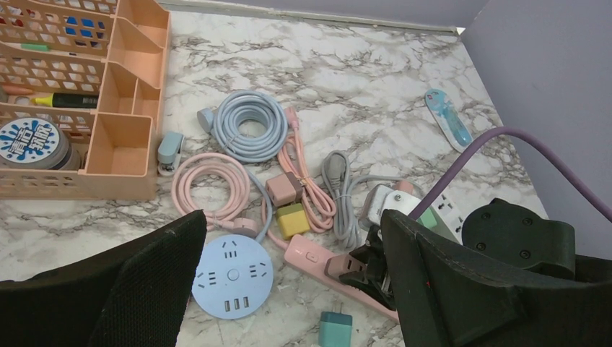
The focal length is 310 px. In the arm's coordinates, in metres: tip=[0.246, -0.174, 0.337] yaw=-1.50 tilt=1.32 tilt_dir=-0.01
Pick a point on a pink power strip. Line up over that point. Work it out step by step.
Pink power strip: at (307, 256)
Where the gripper would land: (230, 283)
Gap right in the image ~ 0.104 m
Gap up in the image ~ 0.041 m
Image right, in the arm's axes = (cos(yaw), sin(yaw)) = (cos(-1.50), sin(-1.50)) = (0.071, -0.997)
Image up, in the arm's axes = (-sin(yaw), cos(yaw)) = (0.997, 0.071)
Move = gap right * image right + gap up * image up = 0.104 * (0.071, -0.997) + 0.041 * (0.997, 0.071) = (0.048, -0.101) m
New position = tip + move = (0.246, -0.174) + (0.048, -0.101) = (0.294, -0.275) m
Distance to move = sqrt(0.048**2 + (-0.101)**2) = 0.112 m
Already lined up (within 0.02 m)? 0.112 >= 0.02, so no
